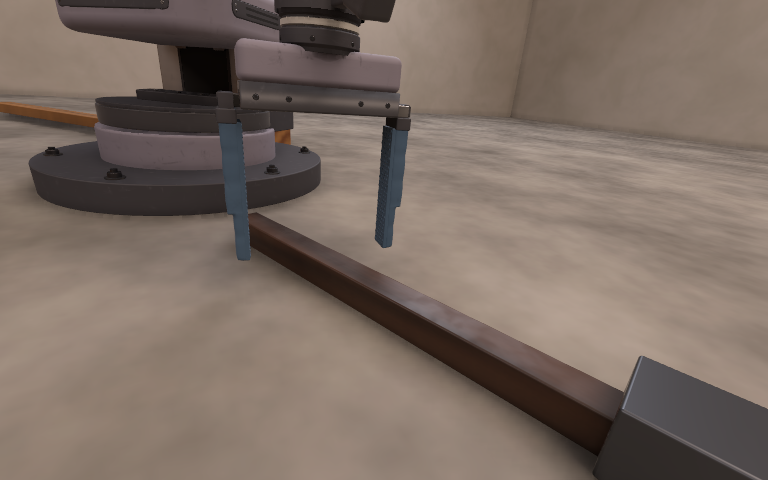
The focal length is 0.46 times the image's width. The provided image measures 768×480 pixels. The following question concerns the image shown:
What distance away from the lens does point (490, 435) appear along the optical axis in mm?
220

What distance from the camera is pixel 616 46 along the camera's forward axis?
10.008ft

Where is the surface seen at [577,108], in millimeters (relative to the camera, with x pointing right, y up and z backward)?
(1812, 1231, -3410)

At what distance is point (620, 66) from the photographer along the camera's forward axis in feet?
9.983

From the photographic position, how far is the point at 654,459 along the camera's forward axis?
0.176 m

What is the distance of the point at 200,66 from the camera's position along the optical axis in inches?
27.28

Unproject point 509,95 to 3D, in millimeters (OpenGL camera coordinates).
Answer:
(1373, 1580, -3982)

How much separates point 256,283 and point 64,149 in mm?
578

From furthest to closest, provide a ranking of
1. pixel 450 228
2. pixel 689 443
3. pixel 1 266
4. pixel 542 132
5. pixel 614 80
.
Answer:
pixel 614 80
pixel 542 132
pixel 450 228
pixel 1 266
pixel 689 443

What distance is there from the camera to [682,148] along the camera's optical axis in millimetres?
2055

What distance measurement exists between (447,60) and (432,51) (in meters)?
0.193

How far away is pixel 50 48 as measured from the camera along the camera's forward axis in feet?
7.127

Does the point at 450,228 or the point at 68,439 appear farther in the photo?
the point at 450,228

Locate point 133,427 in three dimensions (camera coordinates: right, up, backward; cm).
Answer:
(-14.3, -10.7, -20.8)

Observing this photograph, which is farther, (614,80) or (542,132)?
(614,80)

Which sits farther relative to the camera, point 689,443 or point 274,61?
point 274,61

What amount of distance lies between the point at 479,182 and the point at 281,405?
74.0cm

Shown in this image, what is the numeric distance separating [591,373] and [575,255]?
249 mm

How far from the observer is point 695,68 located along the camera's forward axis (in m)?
2.614

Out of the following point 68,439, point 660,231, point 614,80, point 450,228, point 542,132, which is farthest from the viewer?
point 614,80

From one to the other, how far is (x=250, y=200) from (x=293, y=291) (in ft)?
0.868

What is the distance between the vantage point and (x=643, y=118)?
294.2 cm

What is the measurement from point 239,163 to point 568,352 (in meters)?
0.310
